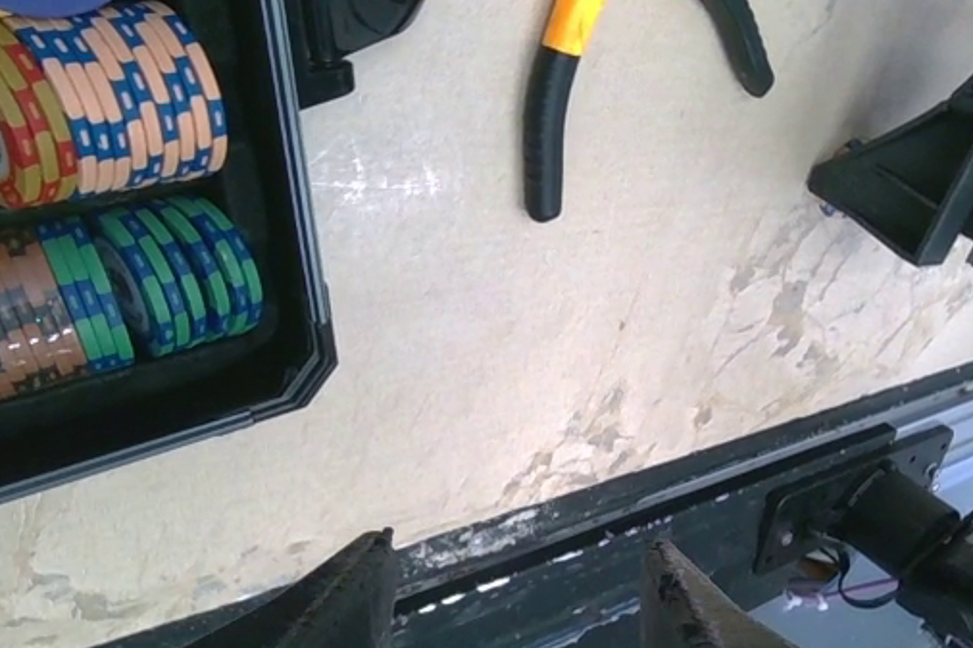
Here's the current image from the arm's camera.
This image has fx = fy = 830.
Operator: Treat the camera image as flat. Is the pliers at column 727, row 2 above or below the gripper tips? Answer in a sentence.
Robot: In the camera image, the pliers at column 727, row 2 is above the gripper tips.
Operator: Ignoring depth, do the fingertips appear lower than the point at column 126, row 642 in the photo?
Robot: No.
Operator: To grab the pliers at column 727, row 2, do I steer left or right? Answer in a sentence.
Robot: Measured against the claw, the pliers at column 727, row 2 lies right.
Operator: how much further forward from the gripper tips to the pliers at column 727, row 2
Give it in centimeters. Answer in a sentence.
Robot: Measured along the approach axis, the fingertips are short of the pliers at column 727, row 2 by 22.5 cm.
